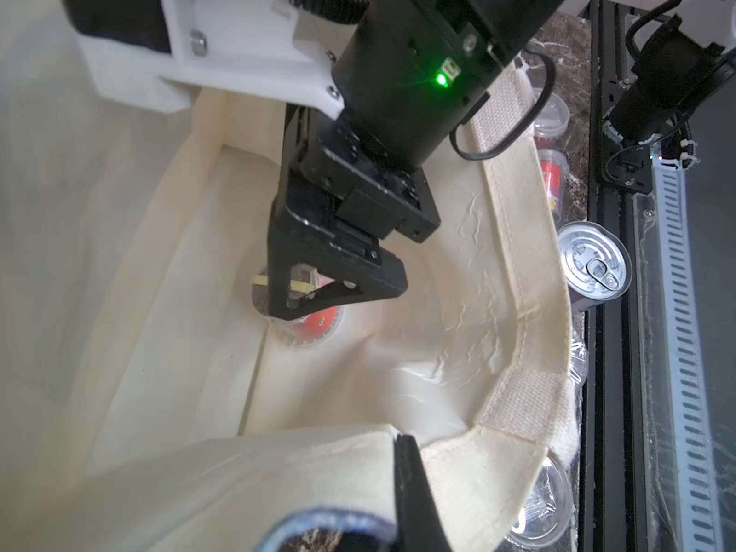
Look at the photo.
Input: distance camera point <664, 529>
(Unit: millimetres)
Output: 261 mm
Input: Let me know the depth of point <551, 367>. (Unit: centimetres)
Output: 15.0 cm
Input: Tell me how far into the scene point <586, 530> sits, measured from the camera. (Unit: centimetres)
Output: 26.4 cm
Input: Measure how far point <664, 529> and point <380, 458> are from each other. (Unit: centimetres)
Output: 36.5 cm
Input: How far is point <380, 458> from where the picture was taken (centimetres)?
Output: 8.1 cm
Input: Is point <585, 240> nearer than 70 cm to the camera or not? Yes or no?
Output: yes
